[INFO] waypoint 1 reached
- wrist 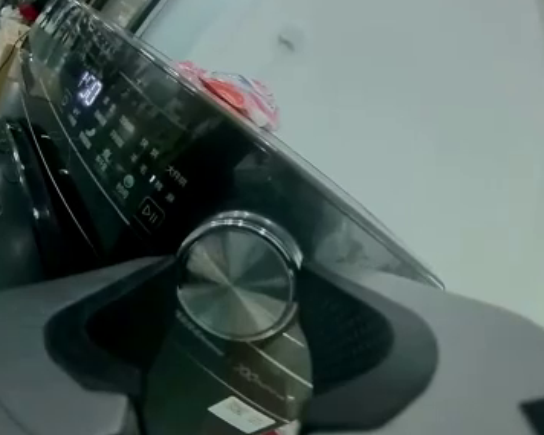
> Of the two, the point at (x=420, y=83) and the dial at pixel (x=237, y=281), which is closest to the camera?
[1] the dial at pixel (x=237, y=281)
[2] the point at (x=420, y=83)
[1]
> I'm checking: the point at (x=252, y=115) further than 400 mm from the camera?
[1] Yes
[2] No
[2]
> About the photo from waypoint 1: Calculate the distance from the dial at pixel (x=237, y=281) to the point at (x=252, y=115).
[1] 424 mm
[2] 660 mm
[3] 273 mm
[3]
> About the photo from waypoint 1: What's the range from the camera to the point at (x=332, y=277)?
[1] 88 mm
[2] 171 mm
[1]
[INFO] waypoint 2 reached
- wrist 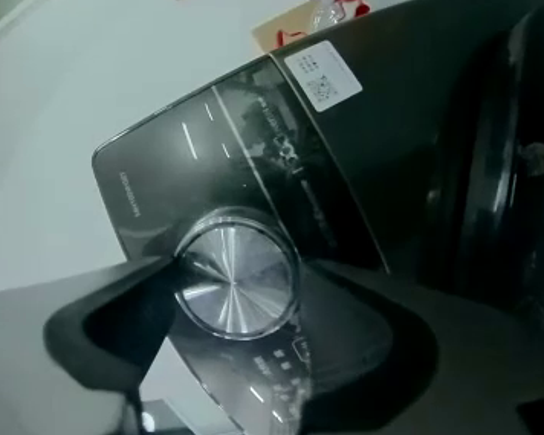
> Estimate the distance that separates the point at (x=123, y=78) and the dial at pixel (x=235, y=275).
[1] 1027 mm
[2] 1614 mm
[1]
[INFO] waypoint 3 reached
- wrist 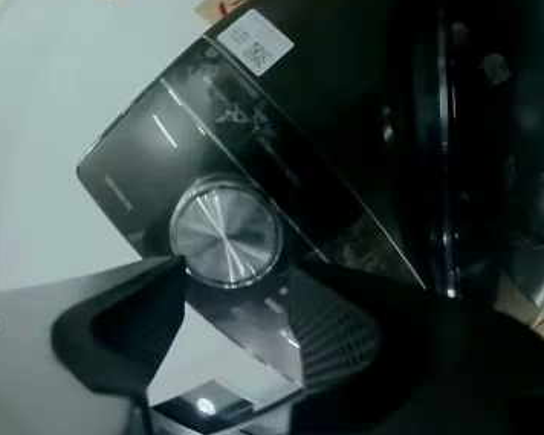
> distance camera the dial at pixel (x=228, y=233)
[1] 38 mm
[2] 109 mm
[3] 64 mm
[2]
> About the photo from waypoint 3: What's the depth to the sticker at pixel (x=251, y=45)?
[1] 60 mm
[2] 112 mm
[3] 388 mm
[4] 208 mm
[2]
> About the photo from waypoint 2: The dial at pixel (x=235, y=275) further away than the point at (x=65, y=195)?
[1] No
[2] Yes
[1]
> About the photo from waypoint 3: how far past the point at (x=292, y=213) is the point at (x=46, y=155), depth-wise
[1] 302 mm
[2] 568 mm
[2]
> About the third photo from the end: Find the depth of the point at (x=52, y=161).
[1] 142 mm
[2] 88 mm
[1]
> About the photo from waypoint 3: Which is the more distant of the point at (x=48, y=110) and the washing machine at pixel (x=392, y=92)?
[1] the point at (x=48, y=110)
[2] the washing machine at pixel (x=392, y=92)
[1]
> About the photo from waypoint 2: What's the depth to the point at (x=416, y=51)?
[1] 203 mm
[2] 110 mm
[2]
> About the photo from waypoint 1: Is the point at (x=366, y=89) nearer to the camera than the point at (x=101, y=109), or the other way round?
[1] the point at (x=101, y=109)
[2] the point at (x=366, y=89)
[1]
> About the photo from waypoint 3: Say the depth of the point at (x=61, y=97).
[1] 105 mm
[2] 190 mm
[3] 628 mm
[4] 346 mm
[3]
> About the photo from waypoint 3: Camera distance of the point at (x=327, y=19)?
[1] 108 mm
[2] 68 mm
[1]
